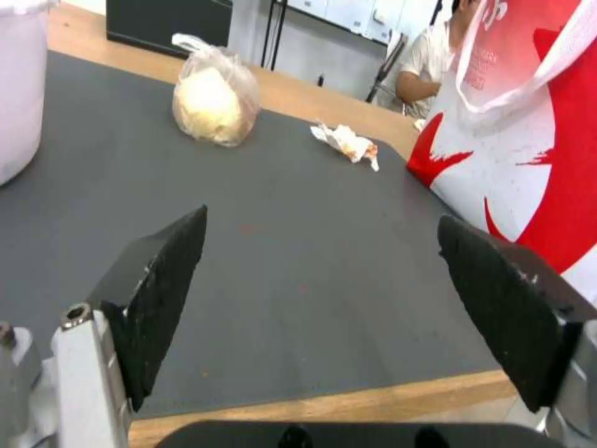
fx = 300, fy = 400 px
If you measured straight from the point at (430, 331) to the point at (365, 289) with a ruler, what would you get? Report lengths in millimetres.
approximately 55 mm
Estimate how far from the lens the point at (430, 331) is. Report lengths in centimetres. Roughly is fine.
approximately 24 cm
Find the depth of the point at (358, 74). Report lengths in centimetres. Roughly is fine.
approximately 340 cm
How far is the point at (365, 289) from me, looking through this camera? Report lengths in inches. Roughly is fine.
approximately 10 in
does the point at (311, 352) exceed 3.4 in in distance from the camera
yes
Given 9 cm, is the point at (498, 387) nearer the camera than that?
no
